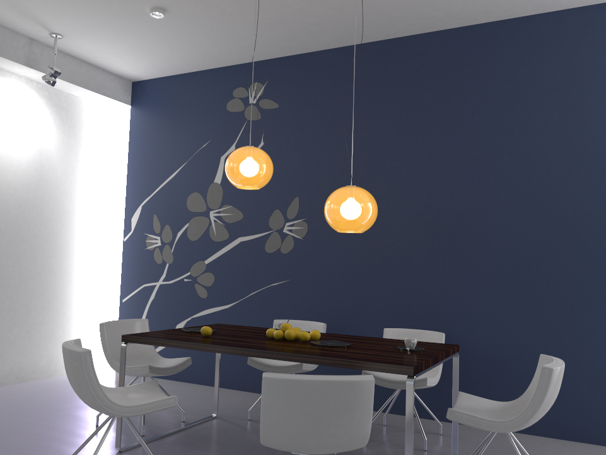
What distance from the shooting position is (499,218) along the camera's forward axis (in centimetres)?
476

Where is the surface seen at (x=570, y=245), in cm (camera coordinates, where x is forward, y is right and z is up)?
(450, 215, -15)

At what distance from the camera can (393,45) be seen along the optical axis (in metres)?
5.33

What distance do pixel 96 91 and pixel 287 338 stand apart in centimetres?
413

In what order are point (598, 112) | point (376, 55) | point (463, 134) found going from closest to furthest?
point (598, 112) < point (463, 134) < point (376, 55)

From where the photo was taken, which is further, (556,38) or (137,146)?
(137,146)

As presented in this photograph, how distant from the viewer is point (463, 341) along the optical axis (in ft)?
15.8

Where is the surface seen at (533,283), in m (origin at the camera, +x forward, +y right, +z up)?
(4.60, 1.90, -0.46)

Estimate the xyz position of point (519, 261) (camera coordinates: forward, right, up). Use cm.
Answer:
(466, 181, -28)

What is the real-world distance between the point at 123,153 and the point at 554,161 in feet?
16.6

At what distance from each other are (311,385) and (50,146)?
16.3ft

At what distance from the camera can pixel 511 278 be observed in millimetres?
4679

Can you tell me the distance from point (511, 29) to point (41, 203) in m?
5.02

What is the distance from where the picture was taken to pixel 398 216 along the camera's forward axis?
5.17 metres

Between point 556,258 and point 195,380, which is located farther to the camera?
point 195,380

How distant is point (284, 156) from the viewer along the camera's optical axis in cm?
578

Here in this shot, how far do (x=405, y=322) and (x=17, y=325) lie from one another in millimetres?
3955

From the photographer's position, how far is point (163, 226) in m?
6.45

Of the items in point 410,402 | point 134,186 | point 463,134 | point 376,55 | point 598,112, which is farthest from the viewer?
point 134,186

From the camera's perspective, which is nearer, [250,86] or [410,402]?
[410,402]

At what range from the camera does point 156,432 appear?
167 inches

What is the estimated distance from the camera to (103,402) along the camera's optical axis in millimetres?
3027

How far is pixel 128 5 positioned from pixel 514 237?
3850 millimetres
